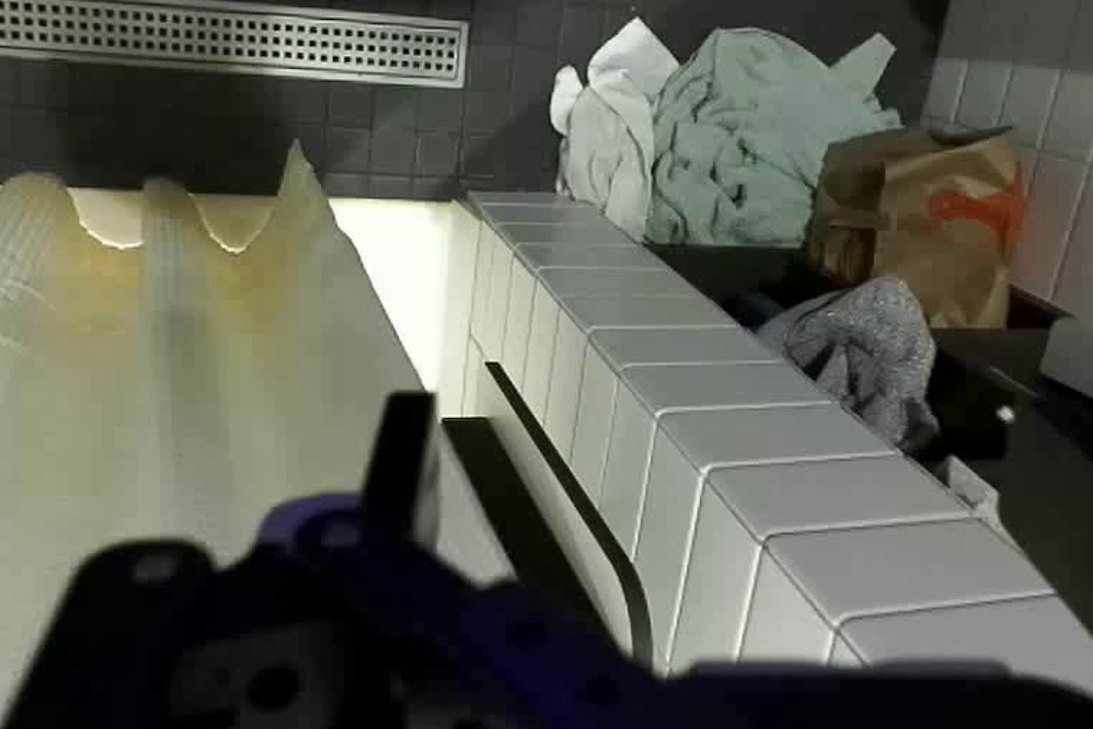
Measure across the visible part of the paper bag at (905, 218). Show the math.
Physical size ≈ 22.2 cm
Endpoints: (816, 204), (1015, 236)
Size in the image = sqrt((1015 - 816)^2 + (236 - 204)^2) = 202 px
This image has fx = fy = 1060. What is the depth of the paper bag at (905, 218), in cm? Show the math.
Distance = focal length * physical size / size in the image = 1060 * 22.2 / 202 = 116.5 cm
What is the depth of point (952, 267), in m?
1.113
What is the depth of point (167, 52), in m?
1.110
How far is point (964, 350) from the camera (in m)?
1.078
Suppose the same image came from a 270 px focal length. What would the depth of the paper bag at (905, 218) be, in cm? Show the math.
Distance = focal length * physical size / size in the image = 270 * 22.2 / 202 = 29.7 cm
